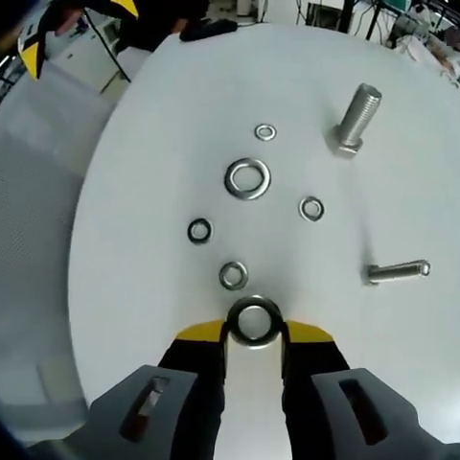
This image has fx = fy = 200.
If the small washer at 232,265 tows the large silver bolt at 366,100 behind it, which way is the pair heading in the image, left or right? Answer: left
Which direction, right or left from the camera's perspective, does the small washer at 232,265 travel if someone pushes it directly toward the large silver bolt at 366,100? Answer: right
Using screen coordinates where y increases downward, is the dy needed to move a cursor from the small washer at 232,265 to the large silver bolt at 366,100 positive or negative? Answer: negative
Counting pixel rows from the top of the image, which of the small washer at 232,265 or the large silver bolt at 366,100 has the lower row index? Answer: the large silver bolt
